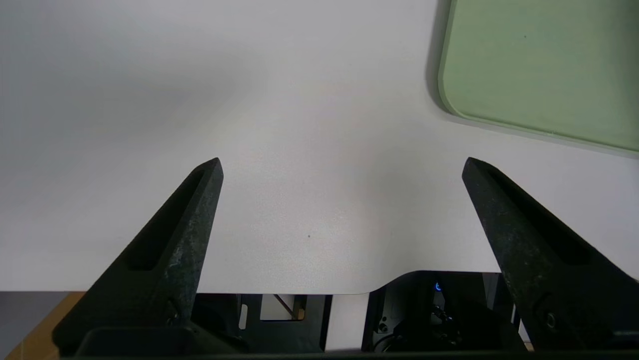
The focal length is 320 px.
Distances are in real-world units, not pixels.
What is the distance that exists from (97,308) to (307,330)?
39.0cm

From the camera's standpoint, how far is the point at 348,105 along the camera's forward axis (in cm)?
26.7

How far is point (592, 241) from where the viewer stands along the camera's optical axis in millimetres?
360

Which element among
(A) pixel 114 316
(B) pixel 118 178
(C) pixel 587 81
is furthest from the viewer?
(C) pixel 587 81

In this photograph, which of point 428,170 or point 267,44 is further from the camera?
point 428,170

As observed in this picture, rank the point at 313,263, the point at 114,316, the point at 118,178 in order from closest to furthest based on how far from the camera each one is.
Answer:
1. the point at 114,316
2. the point at 118,178
3. the point at 313,263

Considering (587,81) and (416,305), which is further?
(416,305)

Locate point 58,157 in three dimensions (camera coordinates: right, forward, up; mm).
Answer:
(-178, 220, 14)

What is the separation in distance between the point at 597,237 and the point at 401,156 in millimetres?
268

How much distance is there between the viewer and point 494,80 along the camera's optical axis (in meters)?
0.296

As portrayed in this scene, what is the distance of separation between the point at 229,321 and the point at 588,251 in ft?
0.948

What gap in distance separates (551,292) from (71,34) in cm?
28.6

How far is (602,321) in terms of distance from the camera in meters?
0.064

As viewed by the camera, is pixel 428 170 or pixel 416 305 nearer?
pixel 428 170

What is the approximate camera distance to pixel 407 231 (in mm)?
298

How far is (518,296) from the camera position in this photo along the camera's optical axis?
90mm

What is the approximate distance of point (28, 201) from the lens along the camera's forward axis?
8.62 inches

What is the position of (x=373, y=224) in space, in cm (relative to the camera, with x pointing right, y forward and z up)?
(5.1, 28.8, -4.2)

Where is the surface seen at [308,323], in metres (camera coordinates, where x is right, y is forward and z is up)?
(-0.010, 0.413, -0.188)

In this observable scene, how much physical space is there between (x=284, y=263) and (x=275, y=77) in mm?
152

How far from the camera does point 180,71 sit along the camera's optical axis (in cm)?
23.2

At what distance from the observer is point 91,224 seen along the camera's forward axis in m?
0.231

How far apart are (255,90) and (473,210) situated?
23.2cm
